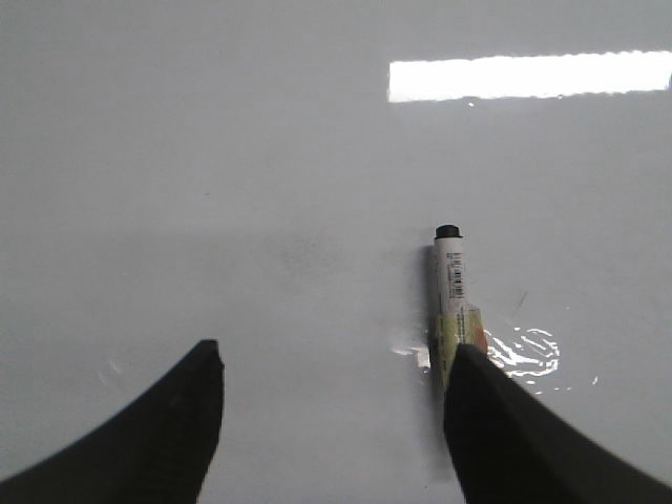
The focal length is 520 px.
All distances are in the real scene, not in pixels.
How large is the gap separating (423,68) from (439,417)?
212 mm

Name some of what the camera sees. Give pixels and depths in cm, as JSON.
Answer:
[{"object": "marker", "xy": [454, 290], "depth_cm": 28.7}]

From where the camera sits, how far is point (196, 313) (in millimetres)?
311

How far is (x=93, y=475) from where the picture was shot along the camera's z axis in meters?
0.07

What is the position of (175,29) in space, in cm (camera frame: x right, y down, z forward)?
(-10.2, -12.8, 33.2)

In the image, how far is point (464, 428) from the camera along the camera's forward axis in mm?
103

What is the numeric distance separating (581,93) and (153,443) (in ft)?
1.07

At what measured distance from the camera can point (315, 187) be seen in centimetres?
31.9

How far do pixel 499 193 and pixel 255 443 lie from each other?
0.680ft

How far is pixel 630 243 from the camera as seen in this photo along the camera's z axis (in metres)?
0.31

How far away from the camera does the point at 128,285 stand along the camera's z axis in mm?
313

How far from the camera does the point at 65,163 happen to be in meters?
0.32

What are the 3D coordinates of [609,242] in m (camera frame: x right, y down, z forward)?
(0.163, 0.007, 0.313)

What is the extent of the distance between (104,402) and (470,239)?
0.778 feet

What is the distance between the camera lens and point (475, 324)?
0.29 meters
